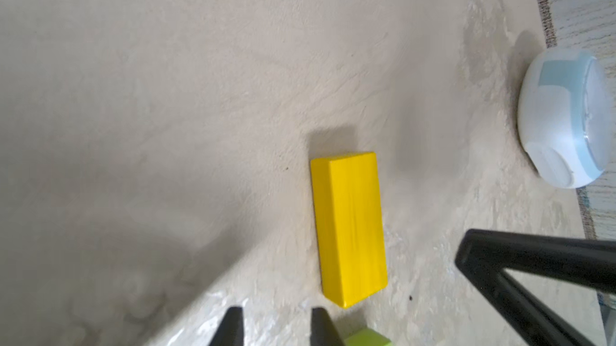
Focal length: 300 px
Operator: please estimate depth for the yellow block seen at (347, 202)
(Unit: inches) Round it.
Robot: The yellow block seen at (347, 202) sits about 5 in away.
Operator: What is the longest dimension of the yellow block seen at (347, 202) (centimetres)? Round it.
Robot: That's around 6 cm.
